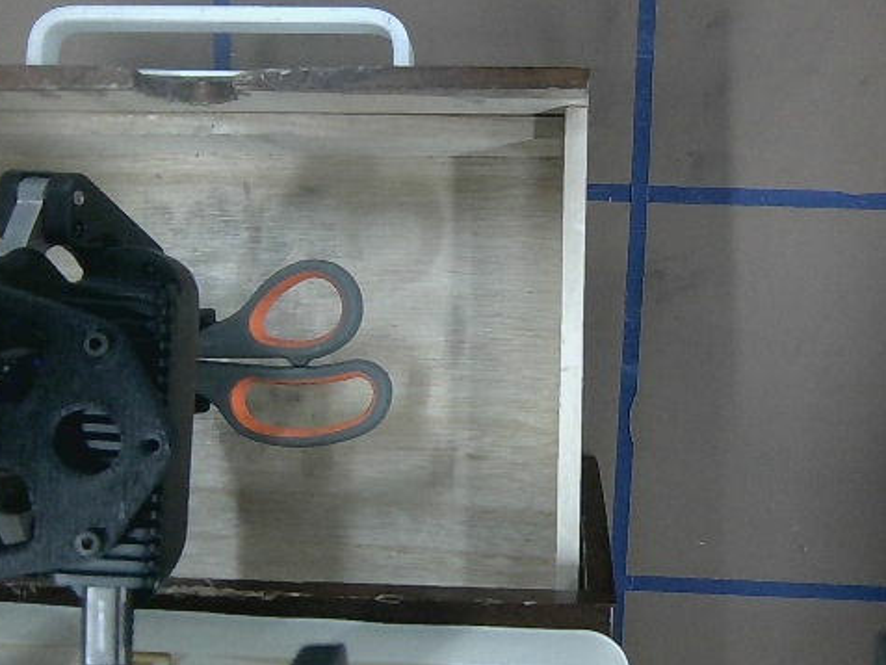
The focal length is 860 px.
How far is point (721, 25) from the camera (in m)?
0.479
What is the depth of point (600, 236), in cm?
49.9
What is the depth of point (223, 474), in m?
0.402
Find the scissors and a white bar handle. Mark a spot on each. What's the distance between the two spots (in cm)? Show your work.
Scissors: at (246, 335), depth ≈ 37.4 cm
White bar handle: at (64, 23), depth ≈ 36.4 cm
Difference across the image ≈ 15.1 cm
Depth difference = 37.4 - 36.4 = 1.0 cm
Straight-line distance = √(difference across the image² + depth difference²) = √(15.1² + 1.0²) = 15.1 cm
